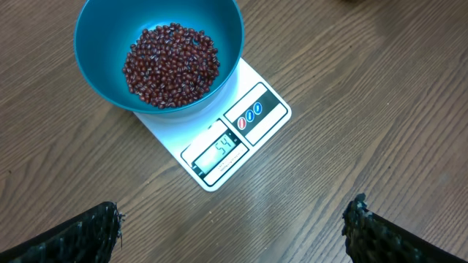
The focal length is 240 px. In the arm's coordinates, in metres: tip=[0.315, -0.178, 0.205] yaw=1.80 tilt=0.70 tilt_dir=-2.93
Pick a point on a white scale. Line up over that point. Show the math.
White scale: at (212, 134)
Where the gripper would land: (230, 199)
Offset right in the picture: about -0.024 m
Offset up in the picture: about 0.078 m
Picture right, in the arm's axes = (cos(yaw), sin(yaw)) = (cos(1.80), sin(1.80)) = (-0.227, 0.974)
Picture up, in the arm's axes = (-sin(yaw), cos(yaw)) = (-0.974, -0.227)
Move = offset right * picture right + offset up * picture up = -0.024 * (-0.227, 0.974) + 0.078 * (-0.974, -0.227) = (-0.071, -0.041) m
Target = tip + move = (0.315, -0.178) + (-0.071, -0.041) = (0.244, -0.219) m
Length of the move = sqrt((-0.071)^2 + (-0.041)^2) = 0.082 m
Lined up already (within 0.02 m)? 0.082 >= 0.02, so no
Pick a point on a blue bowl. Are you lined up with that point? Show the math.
Blue bowl: at (112, 21)
Where the gripper would land: (230, 199)
Offset right in the picture: about -0.137 m
Offset up in the picture: about 0.195 m
Picture right, in the arm's axes = (cos(yaw), sin(yaw)) = (cos(1.80), sin(1.80)) = (-0.227, 0.974)
Picture up, in the arm's axes = (-sin(yaw), cos(yaw)) = (-0.974, -0.227)
Move = offset right * picture right + offset up * picture up = -0.137 * (-0.227, 0.974) + 0.195 * (-0.974, -0.227) = (-0.159, -0.178) m
Target = tip + move = (0.315, -0.178) + (-0.159, -0.178) = (0.156, -0.356) m
Length of the move = sqrt((-0.159)^2 + (-0.178)^2) = 0.239 m
Lined up (within 0.02 m)? 0.239 >= 0.02, so no
